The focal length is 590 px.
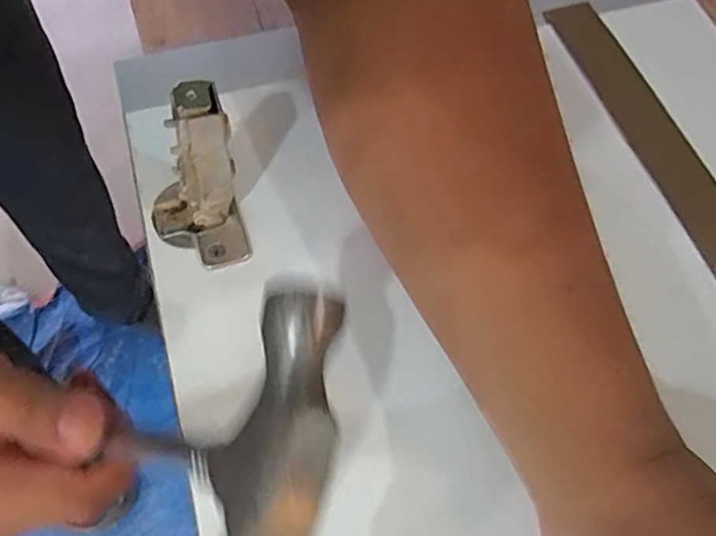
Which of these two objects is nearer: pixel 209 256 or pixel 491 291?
pixel 491 291

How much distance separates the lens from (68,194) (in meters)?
0.715

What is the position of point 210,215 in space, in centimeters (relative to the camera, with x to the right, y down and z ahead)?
(-6.4, -2.3, 25.5)

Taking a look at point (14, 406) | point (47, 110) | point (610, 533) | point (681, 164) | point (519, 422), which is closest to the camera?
point (610, 533)

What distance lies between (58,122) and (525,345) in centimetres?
59.9

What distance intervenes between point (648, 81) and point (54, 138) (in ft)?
1.881

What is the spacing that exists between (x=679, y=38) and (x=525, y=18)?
0.143 metres

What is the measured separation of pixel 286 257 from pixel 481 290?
0.313 feet

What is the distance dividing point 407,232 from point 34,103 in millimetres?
518

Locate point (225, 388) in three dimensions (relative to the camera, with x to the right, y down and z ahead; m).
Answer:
(-0.050, 0.046, 0.225)

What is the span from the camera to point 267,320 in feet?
0.528

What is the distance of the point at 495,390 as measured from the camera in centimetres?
19.1

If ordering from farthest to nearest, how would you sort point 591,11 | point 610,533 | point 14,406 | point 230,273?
point 591,11
point 230,273
point 14,406
point 610,533

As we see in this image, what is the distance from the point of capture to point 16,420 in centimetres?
21.8

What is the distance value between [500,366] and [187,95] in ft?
0.457

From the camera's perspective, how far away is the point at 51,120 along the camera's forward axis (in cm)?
60.9

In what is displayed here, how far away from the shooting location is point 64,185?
2.274ft

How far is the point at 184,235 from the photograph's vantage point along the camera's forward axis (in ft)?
0.848

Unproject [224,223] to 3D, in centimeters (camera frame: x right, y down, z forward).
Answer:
(-5.9, -2.0, 26.1)

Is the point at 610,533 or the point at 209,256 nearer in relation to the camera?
the point at 610,533

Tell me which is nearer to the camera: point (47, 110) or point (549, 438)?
point (549, 438)

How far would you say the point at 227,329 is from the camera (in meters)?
0.238

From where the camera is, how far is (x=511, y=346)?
0.608 ft
